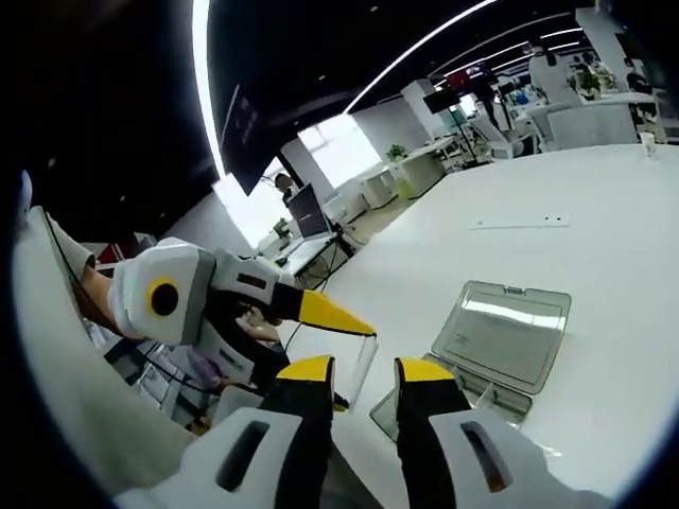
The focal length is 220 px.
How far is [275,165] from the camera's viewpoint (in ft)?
13.095

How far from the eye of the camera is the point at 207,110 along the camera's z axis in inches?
61.73

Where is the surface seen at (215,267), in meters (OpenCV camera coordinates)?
(-0.108, 0.008, 0.147)

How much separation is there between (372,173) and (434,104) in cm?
215.0

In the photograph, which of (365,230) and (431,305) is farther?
(365,230)

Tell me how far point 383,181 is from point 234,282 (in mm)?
4876

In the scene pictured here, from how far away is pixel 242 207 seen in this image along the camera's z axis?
152.61 inches

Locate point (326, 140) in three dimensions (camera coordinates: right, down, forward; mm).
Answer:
(-710, -2678, 4572)

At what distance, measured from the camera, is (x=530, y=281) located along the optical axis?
29.7 centimetres

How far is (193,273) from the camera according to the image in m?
0.125

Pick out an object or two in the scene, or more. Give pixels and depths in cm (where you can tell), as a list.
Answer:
- white table (594, 212)
- thin strip (515, 223): 44.9 cm
- divider (363, 358)
- clear fixture box (470, 395)

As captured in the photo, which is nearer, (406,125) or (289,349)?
(289,349)

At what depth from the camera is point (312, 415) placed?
0.060 metres

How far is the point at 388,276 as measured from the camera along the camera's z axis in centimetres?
62.0

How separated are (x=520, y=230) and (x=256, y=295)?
531mm

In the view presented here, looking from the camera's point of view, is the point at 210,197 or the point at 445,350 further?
the point at 210,197

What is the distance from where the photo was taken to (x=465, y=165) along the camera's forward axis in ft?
11.423

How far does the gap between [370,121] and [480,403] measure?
587.1cm
